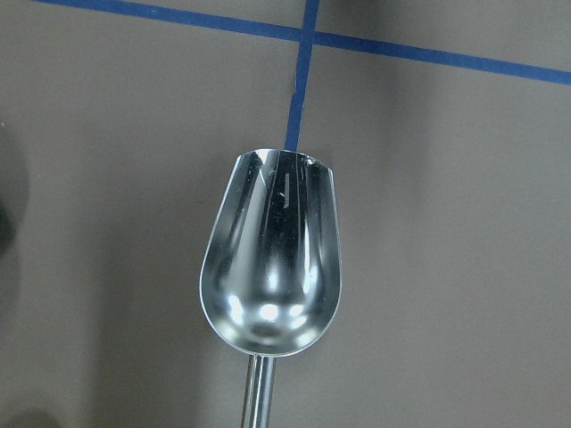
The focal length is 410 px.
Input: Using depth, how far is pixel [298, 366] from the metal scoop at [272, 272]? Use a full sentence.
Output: A string stretched from pixel [298, 366] to the metal scoop at [272, 272] would measure 8.9cm.
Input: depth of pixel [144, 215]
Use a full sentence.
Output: Looking through the camera, pixel [144, 215] is about 31.9cm away.
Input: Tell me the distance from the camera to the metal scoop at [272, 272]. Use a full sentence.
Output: In this image, the depth of the metal scoop at [272, 272] is roughly 29.1cm.
